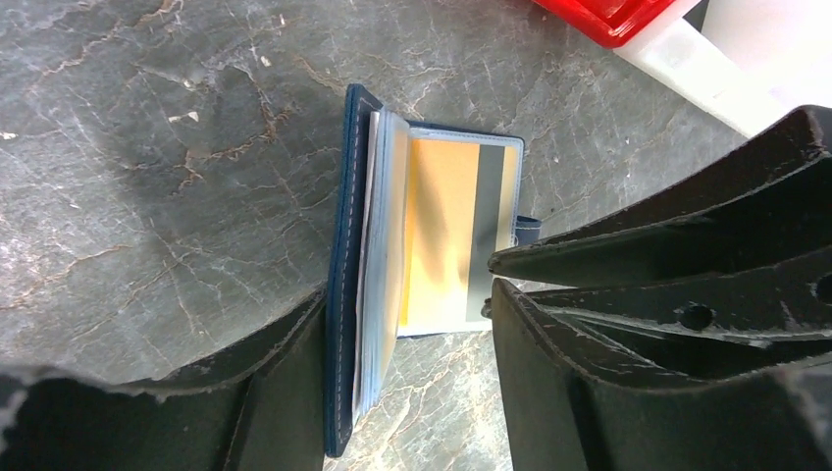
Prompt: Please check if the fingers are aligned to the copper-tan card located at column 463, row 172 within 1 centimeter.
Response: No

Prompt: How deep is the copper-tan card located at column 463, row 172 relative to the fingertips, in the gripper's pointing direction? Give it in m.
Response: Approximately 0.064 meters

